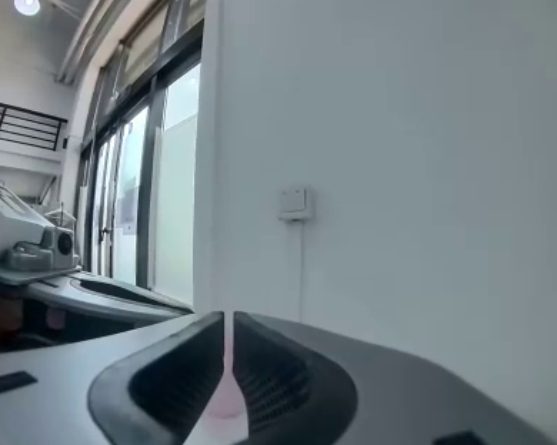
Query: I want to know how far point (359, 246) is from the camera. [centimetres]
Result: 48.8 centimetres.
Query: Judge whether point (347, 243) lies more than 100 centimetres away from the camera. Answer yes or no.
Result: no
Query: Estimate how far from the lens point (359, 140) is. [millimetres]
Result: Somewhere near 492 millimetres.
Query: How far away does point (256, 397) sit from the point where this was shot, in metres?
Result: Looks like 0.090 metres.
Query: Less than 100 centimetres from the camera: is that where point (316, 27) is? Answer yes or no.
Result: yes
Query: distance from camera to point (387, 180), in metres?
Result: About 0.464 metres.
